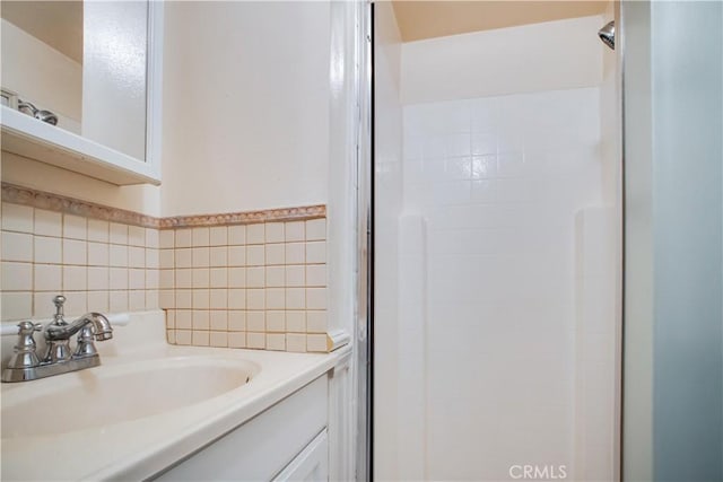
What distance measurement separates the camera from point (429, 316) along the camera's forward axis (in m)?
1.72

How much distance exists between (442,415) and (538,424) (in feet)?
1.30

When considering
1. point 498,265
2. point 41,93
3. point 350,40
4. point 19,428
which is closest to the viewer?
point 19,428

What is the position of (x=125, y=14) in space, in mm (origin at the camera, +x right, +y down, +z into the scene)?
(-560, -540, 890)

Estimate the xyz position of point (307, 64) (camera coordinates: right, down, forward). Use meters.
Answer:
(-0.13, -0.43, 0.92)

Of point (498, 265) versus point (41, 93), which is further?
point (498, 265)

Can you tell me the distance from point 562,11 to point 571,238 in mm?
983

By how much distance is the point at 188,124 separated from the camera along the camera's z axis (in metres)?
1.01

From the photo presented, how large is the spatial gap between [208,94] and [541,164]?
1372 mm

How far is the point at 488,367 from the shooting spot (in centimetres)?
164

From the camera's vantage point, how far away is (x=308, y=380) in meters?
0.71

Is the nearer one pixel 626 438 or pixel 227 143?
pixel 626 438

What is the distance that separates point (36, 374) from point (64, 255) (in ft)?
0.80

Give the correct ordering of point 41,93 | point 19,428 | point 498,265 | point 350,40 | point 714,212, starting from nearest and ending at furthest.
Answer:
point 714,212, point 19,428, point 41,93, point 350,40, point 498,265

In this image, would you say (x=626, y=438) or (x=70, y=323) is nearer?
(x=626, y=438)

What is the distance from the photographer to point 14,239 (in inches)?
27.0

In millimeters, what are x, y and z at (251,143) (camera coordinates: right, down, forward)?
(-283, -249, 960)

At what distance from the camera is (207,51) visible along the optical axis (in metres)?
1.01

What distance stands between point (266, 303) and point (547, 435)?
1.37m

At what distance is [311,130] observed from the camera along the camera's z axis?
2.98 ft

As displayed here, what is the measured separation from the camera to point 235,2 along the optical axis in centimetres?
100

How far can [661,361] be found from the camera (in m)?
0.45

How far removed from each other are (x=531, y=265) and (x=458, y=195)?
1.45ft
